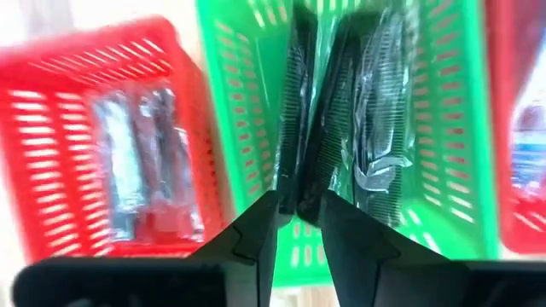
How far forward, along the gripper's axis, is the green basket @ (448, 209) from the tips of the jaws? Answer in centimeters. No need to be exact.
3
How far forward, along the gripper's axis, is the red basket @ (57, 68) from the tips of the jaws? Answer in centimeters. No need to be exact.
7
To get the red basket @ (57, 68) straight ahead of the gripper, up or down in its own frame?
up
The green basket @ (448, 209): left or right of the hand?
right
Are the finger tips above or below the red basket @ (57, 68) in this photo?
Below.
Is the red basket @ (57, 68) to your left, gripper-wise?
Yes.
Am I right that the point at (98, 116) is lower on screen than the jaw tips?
No.
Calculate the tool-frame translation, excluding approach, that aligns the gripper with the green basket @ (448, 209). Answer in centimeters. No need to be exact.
right 8 and down 2
